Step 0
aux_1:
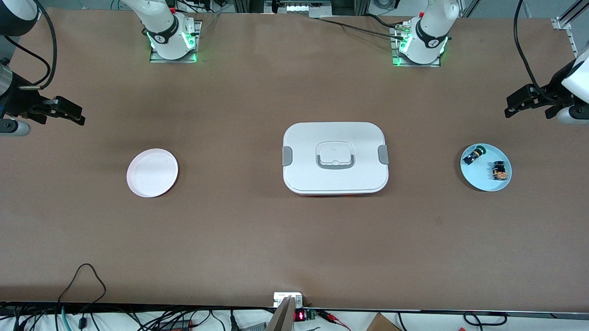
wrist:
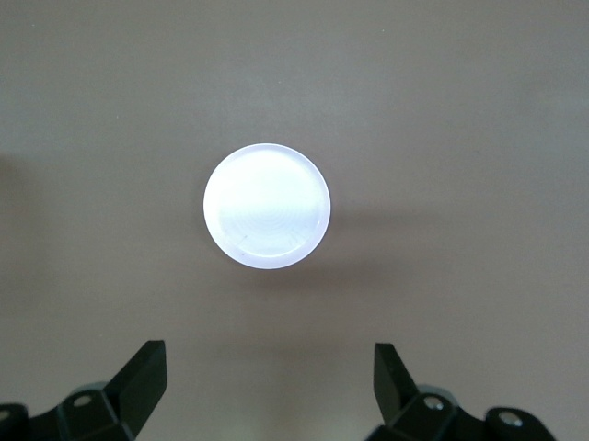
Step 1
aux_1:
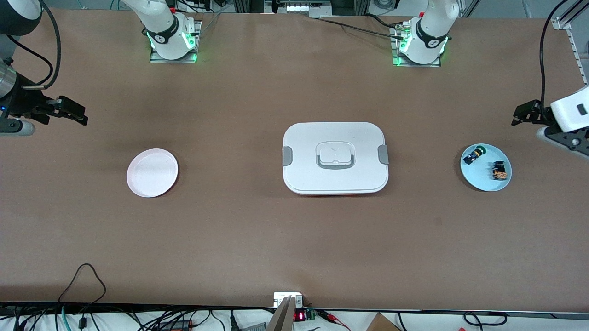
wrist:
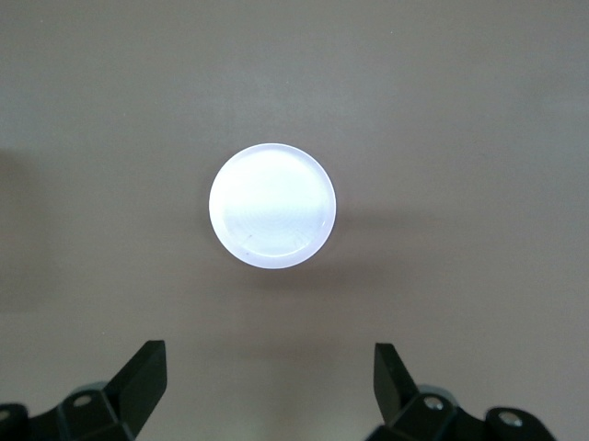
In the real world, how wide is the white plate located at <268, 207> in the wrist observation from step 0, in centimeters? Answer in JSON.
{"estimate_cm": 18.3}

